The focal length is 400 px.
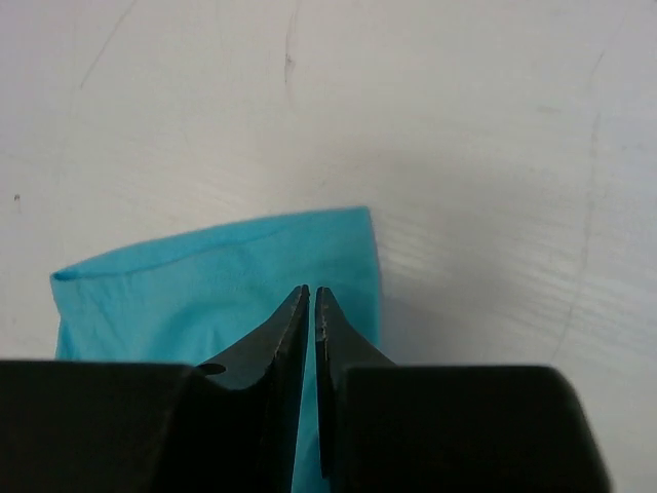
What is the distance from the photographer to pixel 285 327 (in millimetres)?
104

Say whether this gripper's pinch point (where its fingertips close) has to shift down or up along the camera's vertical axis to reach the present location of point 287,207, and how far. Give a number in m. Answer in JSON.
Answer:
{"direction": "up", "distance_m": 0.036}

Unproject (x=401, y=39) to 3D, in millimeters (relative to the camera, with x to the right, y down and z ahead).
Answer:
(29, -85, 160)

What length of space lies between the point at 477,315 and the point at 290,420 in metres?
0.085

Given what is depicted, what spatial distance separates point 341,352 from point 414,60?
125 mm

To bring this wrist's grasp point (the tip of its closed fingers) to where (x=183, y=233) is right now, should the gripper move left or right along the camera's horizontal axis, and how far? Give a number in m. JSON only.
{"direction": "left", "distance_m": 0.063}

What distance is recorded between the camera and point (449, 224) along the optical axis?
15.2cm

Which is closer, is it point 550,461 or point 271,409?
point 550,461

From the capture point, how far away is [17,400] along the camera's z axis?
3.2 cm

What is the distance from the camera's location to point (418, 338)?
0.155 m

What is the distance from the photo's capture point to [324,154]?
0.553 feet

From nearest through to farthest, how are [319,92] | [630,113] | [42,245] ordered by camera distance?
1. [630,113]
2. [319,92]
3. [42,245]

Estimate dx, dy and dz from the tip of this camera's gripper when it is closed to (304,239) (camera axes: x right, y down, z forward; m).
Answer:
(-0.004, -0.022, 0.020)

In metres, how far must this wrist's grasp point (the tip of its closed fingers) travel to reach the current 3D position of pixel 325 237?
0.029

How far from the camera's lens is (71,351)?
20.9cm

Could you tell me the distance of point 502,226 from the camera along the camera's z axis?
146 mm

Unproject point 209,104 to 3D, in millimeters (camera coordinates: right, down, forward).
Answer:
(-56, -69, 187)

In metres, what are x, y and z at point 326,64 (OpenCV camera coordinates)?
(-0.001, -0.080, 0.169)

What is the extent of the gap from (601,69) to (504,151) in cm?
4.1

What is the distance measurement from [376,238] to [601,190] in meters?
0.080

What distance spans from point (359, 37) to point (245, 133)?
6.3 centimetres

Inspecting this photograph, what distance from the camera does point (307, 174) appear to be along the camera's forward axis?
0.171 m

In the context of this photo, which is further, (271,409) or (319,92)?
(319,92)

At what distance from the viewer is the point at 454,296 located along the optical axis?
15.1cm

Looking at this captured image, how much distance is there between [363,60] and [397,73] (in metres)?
0.016

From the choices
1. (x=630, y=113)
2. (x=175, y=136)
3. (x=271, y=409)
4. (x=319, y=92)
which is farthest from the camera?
(x=175, y=136)

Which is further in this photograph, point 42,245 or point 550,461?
point 42,245
